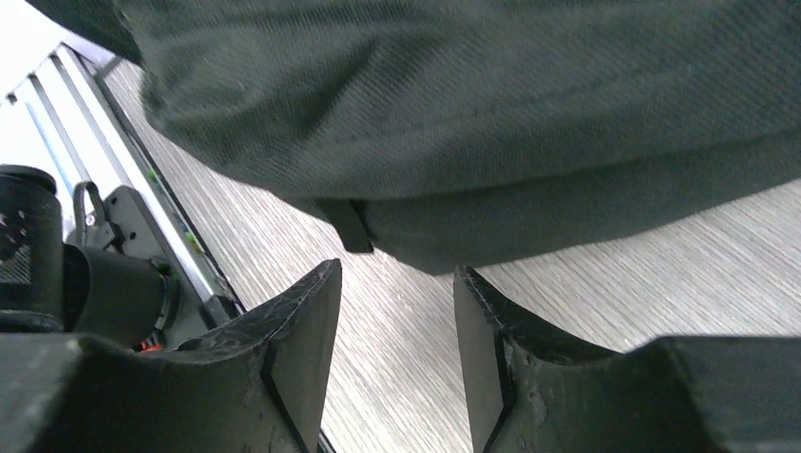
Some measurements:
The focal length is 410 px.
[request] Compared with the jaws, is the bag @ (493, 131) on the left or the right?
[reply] Right
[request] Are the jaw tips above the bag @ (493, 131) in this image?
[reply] No
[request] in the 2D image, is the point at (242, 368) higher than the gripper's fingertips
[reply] No
